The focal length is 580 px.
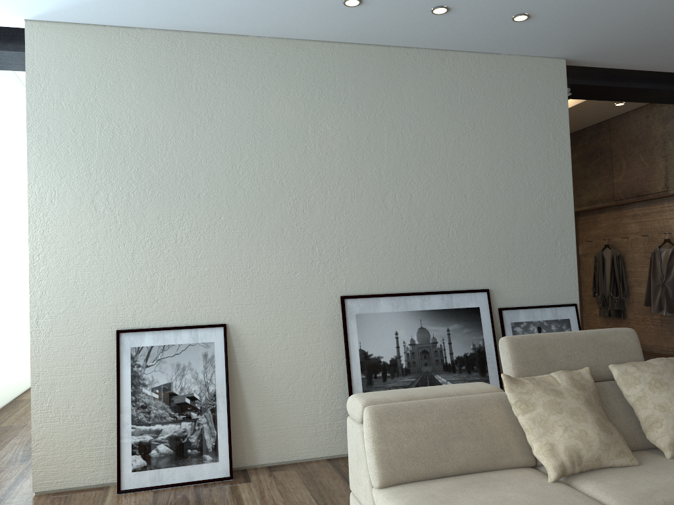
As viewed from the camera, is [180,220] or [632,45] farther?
[632,45]

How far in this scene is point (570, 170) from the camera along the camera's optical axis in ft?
15.6

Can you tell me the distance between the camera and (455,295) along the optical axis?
4.40m

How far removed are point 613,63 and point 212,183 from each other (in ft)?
11.6

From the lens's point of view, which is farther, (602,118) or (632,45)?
(602,118)

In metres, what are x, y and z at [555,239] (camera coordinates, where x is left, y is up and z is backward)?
(-1.76, 0.10, -4.68)

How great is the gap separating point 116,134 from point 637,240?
18.3ft

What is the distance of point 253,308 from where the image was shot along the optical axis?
13.2 ft

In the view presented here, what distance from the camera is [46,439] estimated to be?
3643mm

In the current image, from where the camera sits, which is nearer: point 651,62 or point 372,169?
point 372,169

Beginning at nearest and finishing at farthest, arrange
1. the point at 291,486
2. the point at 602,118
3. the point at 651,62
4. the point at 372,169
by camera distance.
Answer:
the point at 291,486 → the point at 372,169 → the point at 651,62 → the point at 602,118

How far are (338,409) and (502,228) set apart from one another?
1878 mm

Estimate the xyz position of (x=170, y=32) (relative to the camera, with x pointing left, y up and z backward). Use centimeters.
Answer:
(113, 150, -397)

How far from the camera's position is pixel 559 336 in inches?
117

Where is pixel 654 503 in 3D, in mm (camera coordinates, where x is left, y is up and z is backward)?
(-1203, -951, -2211)

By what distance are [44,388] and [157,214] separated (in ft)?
4.26

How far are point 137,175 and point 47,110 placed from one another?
2.24 feet

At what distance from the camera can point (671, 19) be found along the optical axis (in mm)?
4110

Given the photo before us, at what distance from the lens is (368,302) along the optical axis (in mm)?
4212

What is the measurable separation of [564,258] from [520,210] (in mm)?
546

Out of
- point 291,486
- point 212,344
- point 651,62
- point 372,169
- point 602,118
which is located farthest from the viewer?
point 602,118

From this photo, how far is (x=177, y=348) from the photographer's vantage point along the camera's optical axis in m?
3.84

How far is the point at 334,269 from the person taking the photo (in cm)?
419
